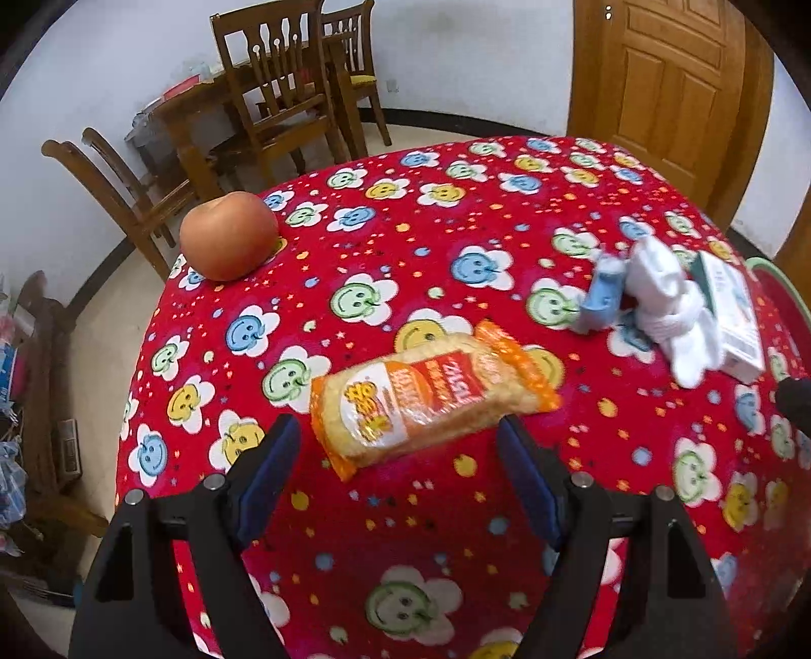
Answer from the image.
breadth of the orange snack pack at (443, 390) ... 4.1 centimeters
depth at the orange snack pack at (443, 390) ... 11.9 centimeters
